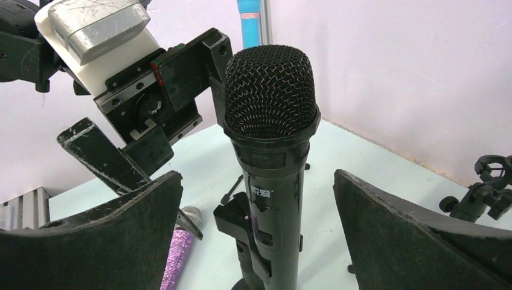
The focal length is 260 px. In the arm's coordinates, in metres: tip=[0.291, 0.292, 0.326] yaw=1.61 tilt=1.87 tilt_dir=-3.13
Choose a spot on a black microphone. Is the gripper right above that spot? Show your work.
Black microphone: at (270, 138)
Spot straight below the gripper: (264, 224)
Error right in the picture ≈ 0.010 m
Error up in the picture ≈ -0.018 m, after correcting for the viewing angle (in raw pixels, the point is above the landing spot)
Picture right, in the arm's axes = (cos(yaw), sin(yaw)) = (cos(1.61), sin(1.61)) = (-0.039, 0.999)
Picture up, in the arm's axes = (-sin(yaw), cos(yaw)) = (-0.999, -0.039)
Move = error right × picture right + error up × picture up = 0.010 × (-0.039, 0.999) + (-0.018) × (-0.999, -0.039) = (0.018, 0.011) m
Target = tip + move = (0.291, 0.292) + (0.018, 0.011) = (0.309, 0.303) m
Distance to move = √(0.018² + 0.011²) = 0.021 m
Lined up (within 0.02 m)? 0.021 ≥ 0.02, so no
